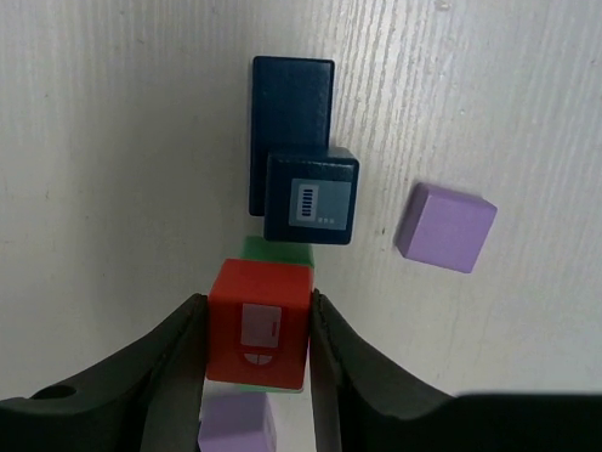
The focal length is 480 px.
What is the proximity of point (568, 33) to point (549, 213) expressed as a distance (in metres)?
0.071

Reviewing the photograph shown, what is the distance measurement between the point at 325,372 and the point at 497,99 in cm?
14.5

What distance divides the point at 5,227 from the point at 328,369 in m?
0.177

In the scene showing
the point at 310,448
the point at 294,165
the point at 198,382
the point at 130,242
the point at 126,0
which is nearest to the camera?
the point at 198,382

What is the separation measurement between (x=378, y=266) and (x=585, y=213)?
0.091m

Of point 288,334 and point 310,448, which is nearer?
point 288,334

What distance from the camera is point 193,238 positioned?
206 millimetres

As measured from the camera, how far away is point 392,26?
0.604ft

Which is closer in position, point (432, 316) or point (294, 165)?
point (294, 165)

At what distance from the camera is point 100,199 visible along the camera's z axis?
0.200 meters

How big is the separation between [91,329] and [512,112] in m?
0.208

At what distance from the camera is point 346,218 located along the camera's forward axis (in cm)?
16.0

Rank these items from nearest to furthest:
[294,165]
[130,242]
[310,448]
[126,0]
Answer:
[294,165], [126,0], [130,242], [310,448]

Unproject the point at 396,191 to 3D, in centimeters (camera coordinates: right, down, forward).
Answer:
(4.0, -1.4, 20.3)

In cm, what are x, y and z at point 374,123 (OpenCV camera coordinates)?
(2.9, -4.1, 19.4)

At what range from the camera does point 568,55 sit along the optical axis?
0.622 ft

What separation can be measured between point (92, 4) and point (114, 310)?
128 millimetres

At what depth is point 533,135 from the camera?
0.650 feet

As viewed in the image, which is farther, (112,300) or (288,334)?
(112,300)

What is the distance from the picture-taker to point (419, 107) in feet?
0.634

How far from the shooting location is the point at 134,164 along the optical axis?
196 millimetres

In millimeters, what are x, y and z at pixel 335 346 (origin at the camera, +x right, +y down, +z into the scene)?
(7, 25, 99)

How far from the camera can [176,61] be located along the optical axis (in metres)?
0.185
